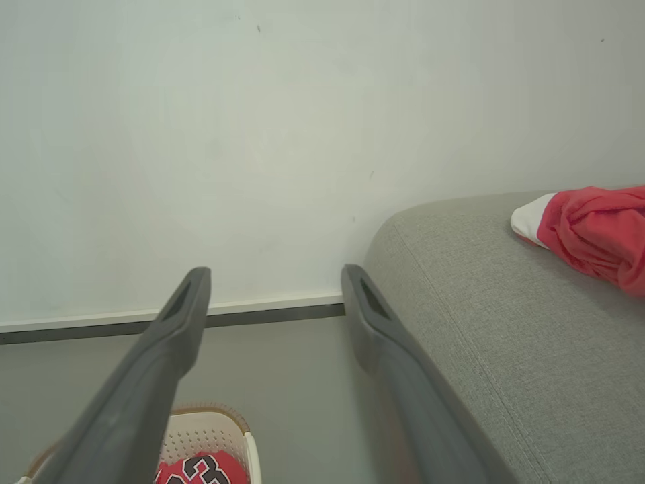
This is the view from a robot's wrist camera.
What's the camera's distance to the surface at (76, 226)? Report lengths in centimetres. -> 59.6 cm.
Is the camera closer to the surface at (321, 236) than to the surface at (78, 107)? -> No.
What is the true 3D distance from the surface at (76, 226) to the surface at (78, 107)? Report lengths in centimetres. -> 23.3 cm.
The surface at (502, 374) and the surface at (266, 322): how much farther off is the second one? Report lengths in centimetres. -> 49.1 cm.
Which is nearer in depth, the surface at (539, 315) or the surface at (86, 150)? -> The surface at (539, 315).
